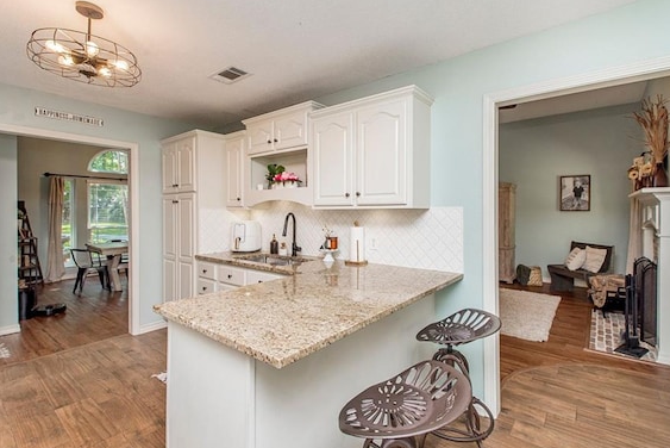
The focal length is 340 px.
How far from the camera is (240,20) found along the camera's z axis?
199 centimetres

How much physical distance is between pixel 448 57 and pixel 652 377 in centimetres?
304

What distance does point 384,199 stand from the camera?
8.15 feet

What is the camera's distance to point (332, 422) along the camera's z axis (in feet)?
5.15

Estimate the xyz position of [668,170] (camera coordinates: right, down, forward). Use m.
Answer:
(3.22, -0.51, 3.20)

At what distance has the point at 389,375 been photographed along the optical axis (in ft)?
6.39

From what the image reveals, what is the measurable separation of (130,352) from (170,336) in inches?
87.6

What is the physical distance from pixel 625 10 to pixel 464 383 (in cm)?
218

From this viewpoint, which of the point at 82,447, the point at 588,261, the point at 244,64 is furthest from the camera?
the point at 588,261

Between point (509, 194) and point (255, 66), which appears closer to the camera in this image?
point (255, 66)

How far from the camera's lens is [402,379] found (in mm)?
1421

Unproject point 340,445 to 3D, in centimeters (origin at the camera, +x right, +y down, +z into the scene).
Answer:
(3, 104, 163)

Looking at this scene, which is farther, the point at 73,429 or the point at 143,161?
the point at 143,161

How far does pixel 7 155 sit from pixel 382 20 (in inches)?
173

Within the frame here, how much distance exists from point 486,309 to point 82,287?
21.5ft

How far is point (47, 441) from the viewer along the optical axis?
6.89 ft

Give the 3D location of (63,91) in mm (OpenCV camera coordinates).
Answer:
(-2536, -1244, 3168)

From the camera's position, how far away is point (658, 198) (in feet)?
9.47

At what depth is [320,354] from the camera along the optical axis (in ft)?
4.92

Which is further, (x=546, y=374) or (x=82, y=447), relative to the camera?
(x=546, y=374)

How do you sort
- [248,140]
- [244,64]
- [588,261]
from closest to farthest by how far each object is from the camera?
1. [244,64]
2. [248,140]
3. [588,261]

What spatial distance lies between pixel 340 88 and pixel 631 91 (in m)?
3.90

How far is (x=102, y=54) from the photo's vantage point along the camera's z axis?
2378 millimetres
